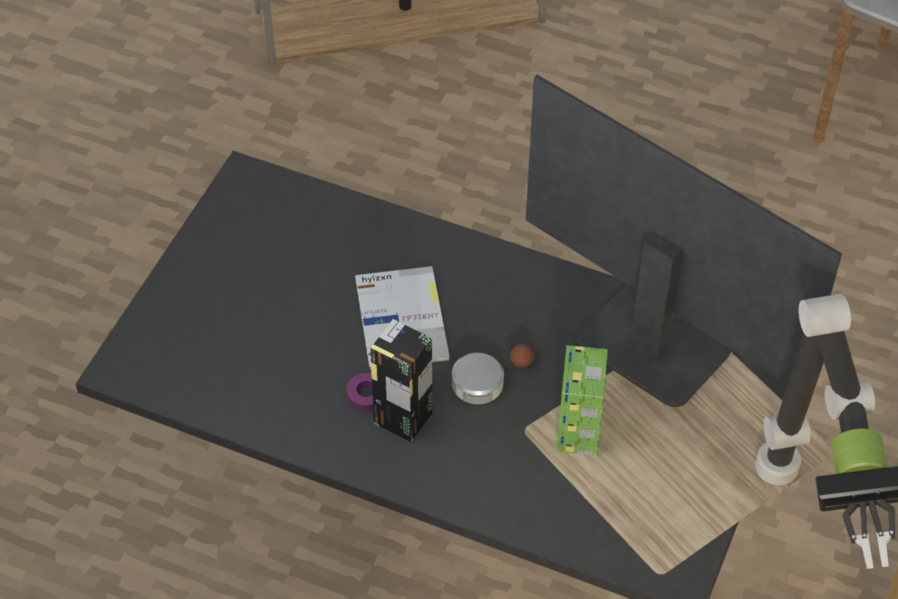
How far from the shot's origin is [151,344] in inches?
121.12

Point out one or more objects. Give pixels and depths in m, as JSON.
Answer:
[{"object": "ball", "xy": [522, 355], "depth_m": 3.020}, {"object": "can", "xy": [478, 378], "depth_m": 2.994}]

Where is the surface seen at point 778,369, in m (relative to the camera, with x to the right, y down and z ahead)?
(0.514, 0.109, 2.876)

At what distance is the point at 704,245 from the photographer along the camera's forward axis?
9.189 ft

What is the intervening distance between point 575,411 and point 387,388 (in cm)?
29.5

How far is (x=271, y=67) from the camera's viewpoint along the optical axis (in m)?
4.621

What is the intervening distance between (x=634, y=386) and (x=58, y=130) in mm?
2002

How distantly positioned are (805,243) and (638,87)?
199.8cm

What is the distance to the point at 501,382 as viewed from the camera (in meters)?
2.993

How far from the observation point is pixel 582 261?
424.3cm

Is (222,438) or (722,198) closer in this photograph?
(722,198)

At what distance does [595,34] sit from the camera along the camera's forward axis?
184.99 inches

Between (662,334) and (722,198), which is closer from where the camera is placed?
(722,198)

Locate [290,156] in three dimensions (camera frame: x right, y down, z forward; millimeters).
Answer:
(-381, -346, 4439)

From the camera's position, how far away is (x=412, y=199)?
14.290ft

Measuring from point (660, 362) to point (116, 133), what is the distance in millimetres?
1913

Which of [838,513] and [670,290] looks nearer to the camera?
[670,290]

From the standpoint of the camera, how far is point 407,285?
3.144m
